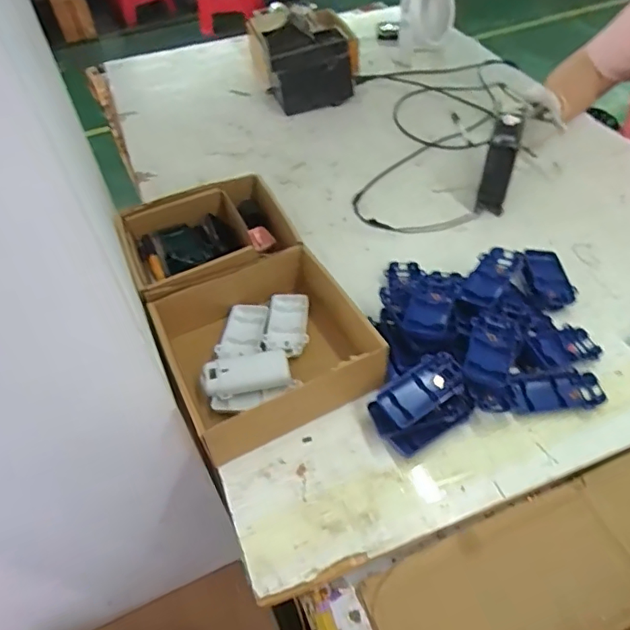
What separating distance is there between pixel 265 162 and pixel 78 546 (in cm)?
64.3

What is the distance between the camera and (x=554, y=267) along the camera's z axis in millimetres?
671

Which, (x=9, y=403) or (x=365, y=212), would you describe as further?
(x=365, y=212)

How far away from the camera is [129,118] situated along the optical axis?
3.409ft

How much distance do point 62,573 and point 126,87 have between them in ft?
3.069

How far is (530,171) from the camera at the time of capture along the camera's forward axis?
2.751ft

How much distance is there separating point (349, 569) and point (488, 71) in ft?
3.235

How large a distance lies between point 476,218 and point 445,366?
30.8 centimetres

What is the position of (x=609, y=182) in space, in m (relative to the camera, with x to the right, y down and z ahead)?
(0.463, -0.208, 0.822)

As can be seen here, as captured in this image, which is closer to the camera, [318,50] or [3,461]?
[3,461]

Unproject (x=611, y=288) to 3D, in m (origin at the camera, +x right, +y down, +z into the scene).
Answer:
(0.385, -0.035, 0.679)

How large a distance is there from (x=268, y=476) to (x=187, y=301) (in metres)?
0.228

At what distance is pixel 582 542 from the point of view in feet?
1.559

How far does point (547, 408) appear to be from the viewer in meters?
0.561

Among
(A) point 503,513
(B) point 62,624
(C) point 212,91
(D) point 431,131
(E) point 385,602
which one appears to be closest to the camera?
(E) point 385,602

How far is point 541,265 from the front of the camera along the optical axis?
67.2cm

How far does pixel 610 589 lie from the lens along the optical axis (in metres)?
0.443

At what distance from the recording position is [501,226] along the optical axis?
2.514 ft

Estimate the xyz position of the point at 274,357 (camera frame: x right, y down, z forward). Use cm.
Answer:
(-4.6, 4.7, 58.6)

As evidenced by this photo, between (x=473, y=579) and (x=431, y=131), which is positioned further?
(x=431, y=131)

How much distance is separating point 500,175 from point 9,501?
28.71 inches

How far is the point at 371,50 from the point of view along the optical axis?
3.865 ft

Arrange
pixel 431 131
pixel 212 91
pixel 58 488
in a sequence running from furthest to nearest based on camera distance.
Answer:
pixel 212 91
pixel 431 131
pixel 58 488
